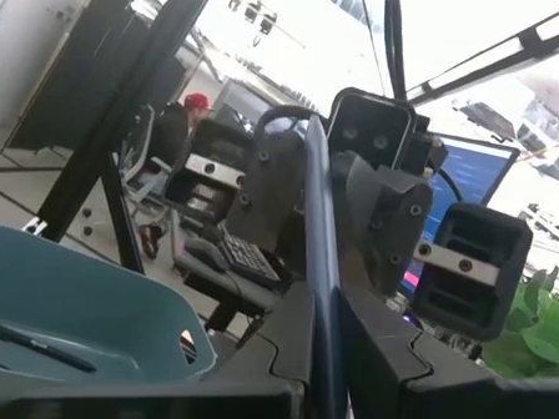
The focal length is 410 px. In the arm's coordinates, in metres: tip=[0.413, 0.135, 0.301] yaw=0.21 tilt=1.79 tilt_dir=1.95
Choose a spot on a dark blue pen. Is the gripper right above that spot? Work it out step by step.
Dark blue pen: pixel (316, 250)
Spot straight below the gripper: (324, 295)
Offset right in the picture ~ -0.008 m
Offset up in the picture ~ 0.005 m
Picture right, in the arm's axes = (cos(yaw), sin(yaw)) = (cos(0.21), sin(0.21)) = (0.978, 0.208)
Picture up, in the arm's axes = (-sin(yaw), cos(yaw)) = (-0.208, 0.978)
Move = offset right * picture right + offset up * picture up = -0.008 * (0.978, 0.208) + 0.005 * (-0.208, 0.978) = (-0.009, 0.003) m
Goal = tip + move = (0.413, 0.135) + (-0.009, 0.003) = (0.404, 0.138) m
Length of the move = sqrt((-0.009)**2 + 0.003**2) = 0.009 m
Lined up (within 0.02 m)? 0.009 < 0.02, so yes
